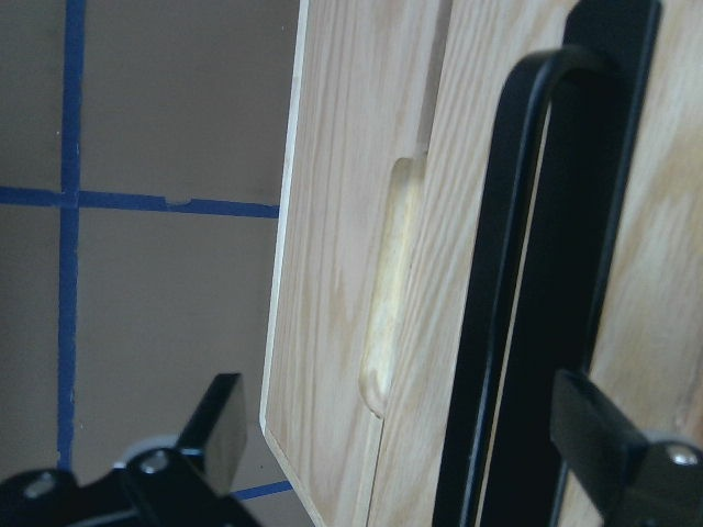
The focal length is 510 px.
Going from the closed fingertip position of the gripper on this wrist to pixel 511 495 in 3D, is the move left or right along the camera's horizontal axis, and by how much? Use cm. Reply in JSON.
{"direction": "right", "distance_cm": 3.4}

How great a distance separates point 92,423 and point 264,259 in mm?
160

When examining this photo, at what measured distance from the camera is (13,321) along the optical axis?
31.0 cm

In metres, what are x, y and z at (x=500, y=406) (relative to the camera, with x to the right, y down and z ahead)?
(0.042, 0.043, 0.154)

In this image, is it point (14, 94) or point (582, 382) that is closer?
point (582, 382)

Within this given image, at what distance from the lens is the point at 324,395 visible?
0.962ft

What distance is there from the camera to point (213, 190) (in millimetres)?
344

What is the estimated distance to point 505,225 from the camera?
0.431ft

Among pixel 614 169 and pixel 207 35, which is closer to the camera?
pixel 614 169

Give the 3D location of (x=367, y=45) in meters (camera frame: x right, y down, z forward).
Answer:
(0.003, -0.109, 0.259)

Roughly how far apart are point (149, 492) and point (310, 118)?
0.267 metres

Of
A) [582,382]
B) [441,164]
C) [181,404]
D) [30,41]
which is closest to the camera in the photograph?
[582,382]

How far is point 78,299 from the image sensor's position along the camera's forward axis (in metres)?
0.324

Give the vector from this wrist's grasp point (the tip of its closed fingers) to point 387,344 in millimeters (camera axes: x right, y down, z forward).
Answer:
(1, 0, 81)

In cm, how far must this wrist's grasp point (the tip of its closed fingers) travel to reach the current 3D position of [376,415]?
9.2

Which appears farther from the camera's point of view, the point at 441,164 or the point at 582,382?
the point at 441,164

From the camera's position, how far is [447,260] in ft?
0.658

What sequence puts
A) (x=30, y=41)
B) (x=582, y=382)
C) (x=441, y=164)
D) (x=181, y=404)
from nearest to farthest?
(x=582, y=382), (x=441, y=164), (x=30, y=41), (x=181, y=404)

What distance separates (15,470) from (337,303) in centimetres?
24.7

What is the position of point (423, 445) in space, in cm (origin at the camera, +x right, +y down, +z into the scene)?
(2.6, 7.5, 21.0)

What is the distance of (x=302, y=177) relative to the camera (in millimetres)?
333

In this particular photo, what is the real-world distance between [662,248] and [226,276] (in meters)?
0.286

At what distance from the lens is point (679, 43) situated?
0.136 metres

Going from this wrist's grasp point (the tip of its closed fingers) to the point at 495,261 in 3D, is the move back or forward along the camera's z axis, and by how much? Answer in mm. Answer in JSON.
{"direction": "back", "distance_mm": 25}

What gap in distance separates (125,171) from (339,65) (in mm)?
147

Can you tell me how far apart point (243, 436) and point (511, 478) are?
0.080 metres

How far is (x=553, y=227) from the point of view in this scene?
147mm
